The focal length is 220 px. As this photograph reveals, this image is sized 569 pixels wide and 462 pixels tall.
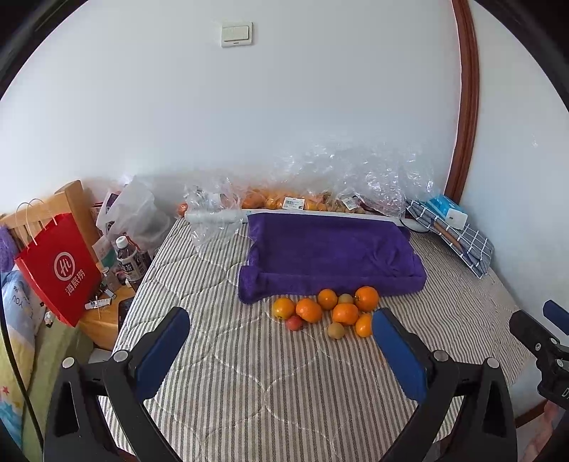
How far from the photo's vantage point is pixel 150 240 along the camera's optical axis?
57.1cm

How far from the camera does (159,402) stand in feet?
0.651

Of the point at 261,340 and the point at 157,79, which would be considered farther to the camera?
the point at 157,79

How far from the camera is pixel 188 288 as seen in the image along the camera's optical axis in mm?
369

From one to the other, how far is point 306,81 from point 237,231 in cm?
45.7

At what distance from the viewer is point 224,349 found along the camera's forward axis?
0.279 metres

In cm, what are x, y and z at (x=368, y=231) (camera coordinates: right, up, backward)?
(21.6, 3.8, -51.0)

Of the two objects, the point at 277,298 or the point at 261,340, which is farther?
the point at 277,298

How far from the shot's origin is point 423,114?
0.514m

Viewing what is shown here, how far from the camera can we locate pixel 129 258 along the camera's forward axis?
432mm

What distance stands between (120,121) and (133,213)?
0.333m

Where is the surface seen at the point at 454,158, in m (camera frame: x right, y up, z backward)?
(0.661, 0.337, -0.588)

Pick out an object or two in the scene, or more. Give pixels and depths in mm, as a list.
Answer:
- purple towel [330,249]: 460 mm

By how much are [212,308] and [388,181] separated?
1.746 feet

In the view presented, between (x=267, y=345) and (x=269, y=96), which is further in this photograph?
(x=269, y=96)

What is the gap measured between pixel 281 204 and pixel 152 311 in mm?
418

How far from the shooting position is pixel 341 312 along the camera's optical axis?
30.2 cm

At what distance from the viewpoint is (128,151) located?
1.782ft
